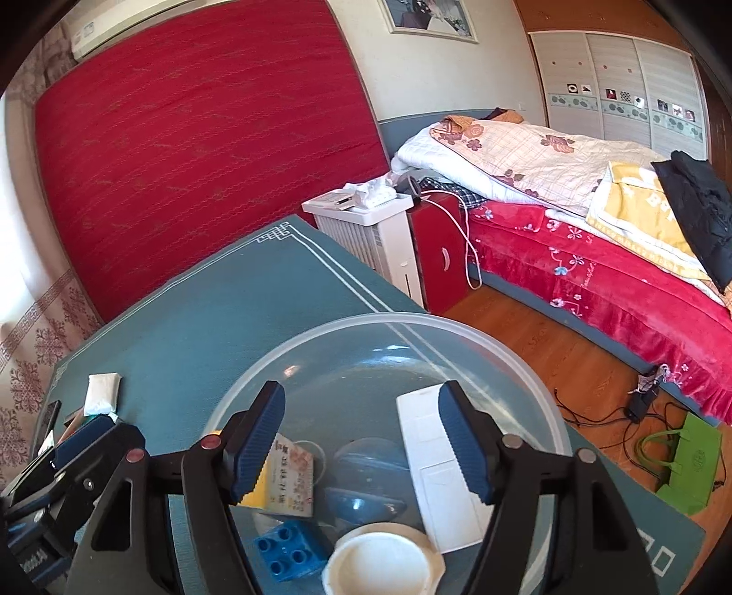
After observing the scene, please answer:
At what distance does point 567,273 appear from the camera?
0.857 meters

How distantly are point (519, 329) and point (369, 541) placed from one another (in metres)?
1.166

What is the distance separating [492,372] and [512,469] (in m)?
0.099

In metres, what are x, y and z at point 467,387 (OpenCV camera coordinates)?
(0.068, 0.048, 0.166)

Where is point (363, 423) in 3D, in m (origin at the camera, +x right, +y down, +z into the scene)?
(0.003, 0.076, 0.183)

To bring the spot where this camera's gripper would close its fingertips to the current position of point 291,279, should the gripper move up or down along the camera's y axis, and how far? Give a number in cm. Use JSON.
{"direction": "up", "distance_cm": 8.0}

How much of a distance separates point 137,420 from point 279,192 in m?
1.178

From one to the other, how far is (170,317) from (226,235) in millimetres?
868

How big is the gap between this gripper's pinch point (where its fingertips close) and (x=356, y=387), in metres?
0.073

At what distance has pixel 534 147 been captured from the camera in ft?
3.183

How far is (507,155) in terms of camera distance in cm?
102.9

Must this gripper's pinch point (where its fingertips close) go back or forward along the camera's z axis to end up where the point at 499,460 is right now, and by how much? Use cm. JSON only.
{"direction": "back", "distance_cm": 6.3}

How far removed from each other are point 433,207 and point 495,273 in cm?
47.1

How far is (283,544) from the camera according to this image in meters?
0.113

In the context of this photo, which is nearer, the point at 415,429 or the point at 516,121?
the point at 415,429

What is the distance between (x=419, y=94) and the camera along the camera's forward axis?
1571 millimetres

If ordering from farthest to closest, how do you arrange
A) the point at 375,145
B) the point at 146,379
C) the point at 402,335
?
1. the point at 375,145
2. the point at 146,379
3. the point at 402,335

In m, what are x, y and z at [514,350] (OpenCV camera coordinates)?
(0.612, 0.151, 0.986)

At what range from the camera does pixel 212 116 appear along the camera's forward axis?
0.887 m

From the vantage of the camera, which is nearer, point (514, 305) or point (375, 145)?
point (514, 305)

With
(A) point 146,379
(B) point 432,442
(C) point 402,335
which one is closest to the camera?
(B) point 432,442

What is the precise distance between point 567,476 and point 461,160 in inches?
54.65

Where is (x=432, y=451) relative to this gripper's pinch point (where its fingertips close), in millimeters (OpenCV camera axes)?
(38, 38, 6)

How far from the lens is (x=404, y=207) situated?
0.875 meters

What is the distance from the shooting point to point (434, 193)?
1.034m

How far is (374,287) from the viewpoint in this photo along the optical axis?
1.004ft
